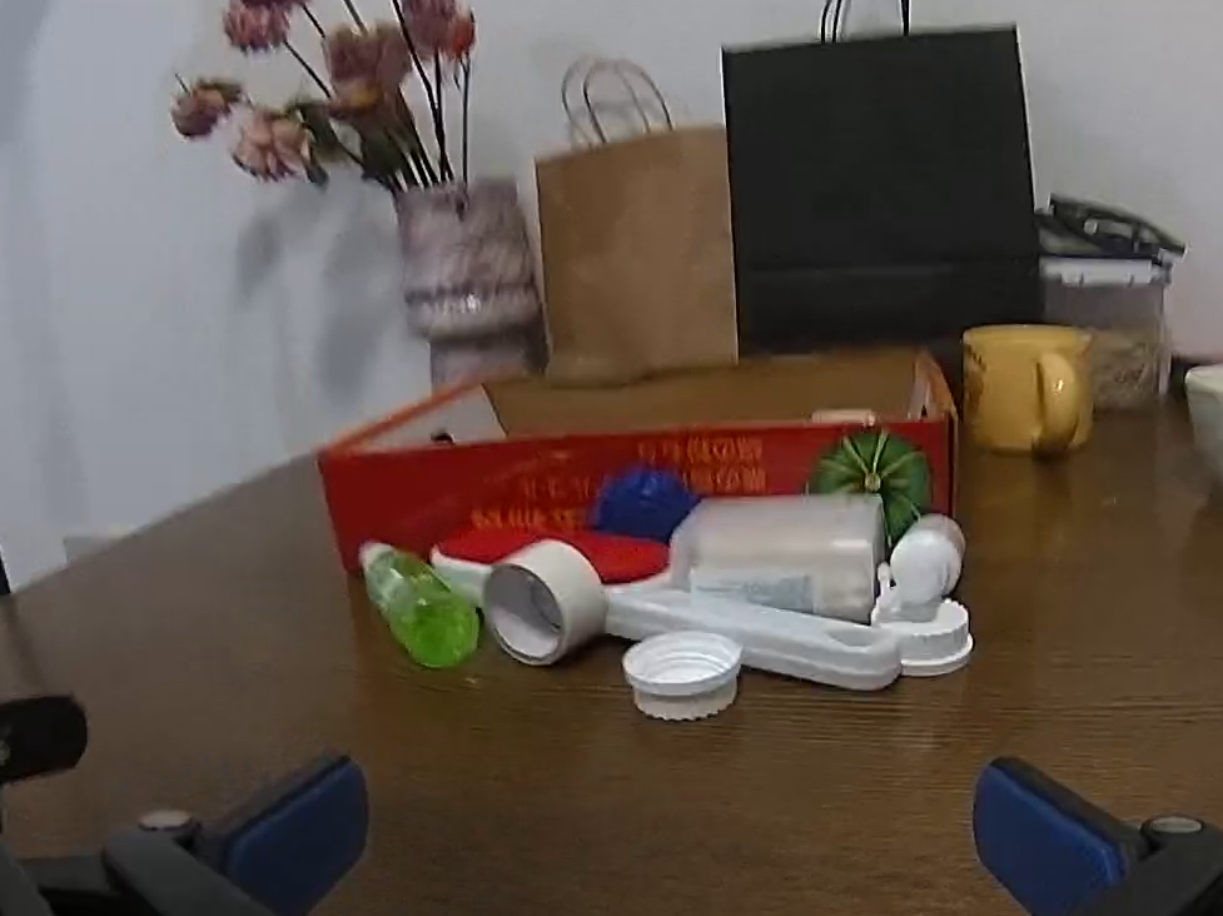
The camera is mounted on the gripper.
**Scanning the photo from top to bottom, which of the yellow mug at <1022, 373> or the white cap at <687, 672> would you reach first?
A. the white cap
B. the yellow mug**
B. the yellow mug

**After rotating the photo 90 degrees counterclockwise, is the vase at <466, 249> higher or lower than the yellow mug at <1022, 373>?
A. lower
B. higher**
A. lower

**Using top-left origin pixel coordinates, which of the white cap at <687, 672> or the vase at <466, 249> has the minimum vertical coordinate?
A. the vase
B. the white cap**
A. the vase

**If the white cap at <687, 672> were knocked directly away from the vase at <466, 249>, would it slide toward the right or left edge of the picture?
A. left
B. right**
B. right

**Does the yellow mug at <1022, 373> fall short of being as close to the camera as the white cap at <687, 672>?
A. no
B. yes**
B. yes

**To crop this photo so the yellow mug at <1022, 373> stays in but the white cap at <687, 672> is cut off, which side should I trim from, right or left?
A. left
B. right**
A. left

